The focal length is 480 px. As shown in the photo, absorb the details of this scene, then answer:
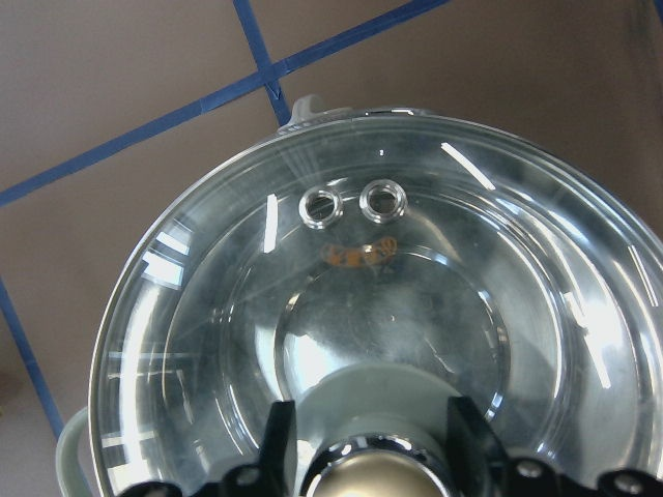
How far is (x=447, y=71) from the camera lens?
1.000ft

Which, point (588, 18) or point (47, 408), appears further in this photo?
point (47, 408)

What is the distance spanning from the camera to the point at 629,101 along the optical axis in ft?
0.964

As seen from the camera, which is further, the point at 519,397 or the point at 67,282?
the point at 67,282

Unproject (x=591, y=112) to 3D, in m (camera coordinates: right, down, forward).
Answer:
(0.157, -0.083, 0.297)

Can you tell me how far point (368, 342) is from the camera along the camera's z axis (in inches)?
10.72

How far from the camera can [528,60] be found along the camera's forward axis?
0.299 m

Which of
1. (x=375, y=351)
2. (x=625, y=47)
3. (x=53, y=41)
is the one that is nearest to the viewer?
(x=375, y=351)

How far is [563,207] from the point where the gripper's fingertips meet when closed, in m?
0.106

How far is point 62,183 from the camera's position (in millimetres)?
338

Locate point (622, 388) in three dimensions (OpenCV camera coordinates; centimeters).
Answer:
(11.6, 5.8, 19.4)

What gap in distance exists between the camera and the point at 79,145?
33.5 centimetres

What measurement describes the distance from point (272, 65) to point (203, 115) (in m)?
0.058

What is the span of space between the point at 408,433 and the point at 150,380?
0.132 m

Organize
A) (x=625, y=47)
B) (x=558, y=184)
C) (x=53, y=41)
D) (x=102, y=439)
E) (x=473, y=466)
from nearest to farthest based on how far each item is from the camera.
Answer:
(x=473, y=466) → (x=558, y=184) → (x=102, y=439) → (x=625, y=47) → (x=53, y=41)

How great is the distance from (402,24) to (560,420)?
0.812 feet

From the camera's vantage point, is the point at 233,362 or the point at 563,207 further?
the point at 233,362

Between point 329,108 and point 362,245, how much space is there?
114 mm

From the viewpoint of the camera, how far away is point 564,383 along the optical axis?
0.223m

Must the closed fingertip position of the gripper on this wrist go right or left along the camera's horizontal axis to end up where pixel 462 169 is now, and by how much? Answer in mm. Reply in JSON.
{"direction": "right", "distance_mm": 39}

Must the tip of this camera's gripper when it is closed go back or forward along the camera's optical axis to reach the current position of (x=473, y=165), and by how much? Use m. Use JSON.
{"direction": "forward", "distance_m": 0.027}

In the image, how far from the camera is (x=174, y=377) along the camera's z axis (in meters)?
0.224

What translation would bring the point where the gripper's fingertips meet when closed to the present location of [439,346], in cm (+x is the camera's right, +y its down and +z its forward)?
(4.5, -0.5, 10.4)

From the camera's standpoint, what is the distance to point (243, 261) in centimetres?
23.2

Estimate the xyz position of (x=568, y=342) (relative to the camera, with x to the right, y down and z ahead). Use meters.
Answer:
(0.104, 0.044, 0.216)

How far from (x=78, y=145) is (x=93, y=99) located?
0.110ft

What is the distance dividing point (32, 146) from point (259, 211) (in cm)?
22.6
